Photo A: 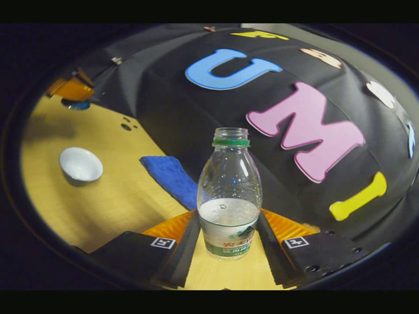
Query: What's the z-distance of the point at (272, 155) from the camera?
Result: 484 millimetres
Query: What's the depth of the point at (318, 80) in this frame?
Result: 435 millimetres
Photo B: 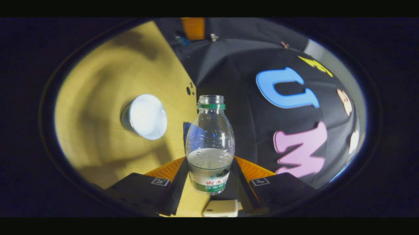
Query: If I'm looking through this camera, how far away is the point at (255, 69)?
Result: 589 millimetres
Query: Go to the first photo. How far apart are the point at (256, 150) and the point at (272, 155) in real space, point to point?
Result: 65 millimetres
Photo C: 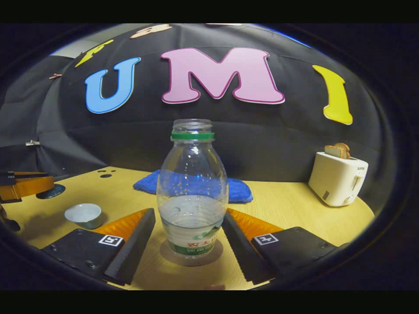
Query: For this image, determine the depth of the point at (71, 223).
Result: 171 millimetres
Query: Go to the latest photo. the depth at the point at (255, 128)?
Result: 520 millimetres
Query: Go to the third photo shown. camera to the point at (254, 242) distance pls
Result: 77 millimetres
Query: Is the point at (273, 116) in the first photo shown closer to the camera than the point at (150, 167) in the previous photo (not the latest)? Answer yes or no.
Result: No
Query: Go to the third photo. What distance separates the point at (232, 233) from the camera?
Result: 105 millimetres
